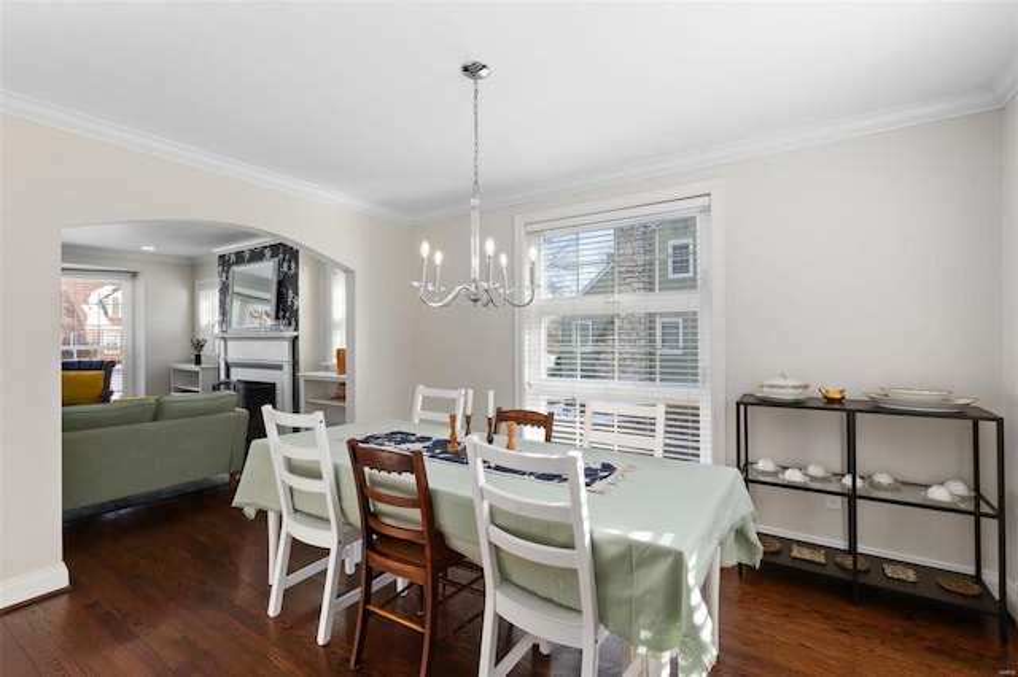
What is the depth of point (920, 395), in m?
2.402
